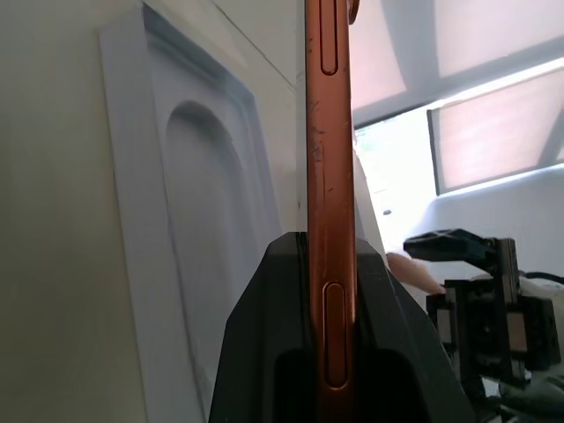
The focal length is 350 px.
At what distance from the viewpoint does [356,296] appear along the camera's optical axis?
0.207 feet

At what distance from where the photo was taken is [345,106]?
70mm

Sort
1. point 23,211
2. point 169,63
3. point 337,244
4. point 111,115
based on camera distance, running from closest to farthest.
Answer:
point 337,244 → point 23,211 → point 111,115 → point 169,63

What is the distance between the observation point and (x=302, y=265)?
2.91 inches

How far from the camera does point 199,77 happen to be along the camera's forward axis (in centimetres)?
20.6

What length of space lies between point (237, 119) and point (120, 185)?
0.424 feet

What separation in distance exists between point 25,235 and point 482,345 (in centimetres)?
21.6

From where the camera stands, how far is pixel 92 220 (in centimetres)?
11.5

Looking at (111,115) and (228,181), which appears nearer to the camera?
(111,115)

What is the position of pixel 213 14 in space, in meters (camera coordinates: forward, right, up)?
(0.252, -0.051, 0.146)

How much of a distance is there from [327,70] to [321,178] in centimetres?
2.4

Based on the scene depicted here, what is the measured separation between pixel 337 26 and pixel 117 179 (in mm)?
95

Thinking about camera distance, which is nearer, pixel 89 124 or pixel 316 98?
pixel 316 98

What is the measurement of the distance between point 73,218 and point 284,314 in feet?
0.273

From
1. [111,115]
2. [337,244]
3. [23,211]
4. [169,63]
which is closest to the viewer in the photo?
[337,244]

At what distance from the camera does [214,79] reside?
0.223 m

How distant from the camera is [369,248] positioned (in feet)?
0.262

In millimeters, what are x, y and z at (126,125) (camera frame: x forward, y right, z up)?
(138, -63, 35)

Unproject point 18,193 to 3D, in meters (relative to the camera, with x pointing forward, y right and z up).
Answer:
(0.096, -0.074, 0.006)

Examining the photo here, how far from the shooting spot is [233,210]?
0.204m

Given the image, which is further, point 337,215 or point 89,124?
point 89,124

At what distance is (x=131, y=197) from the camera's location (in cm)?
13.0

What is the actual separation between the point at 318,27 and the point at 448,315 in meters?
0.187
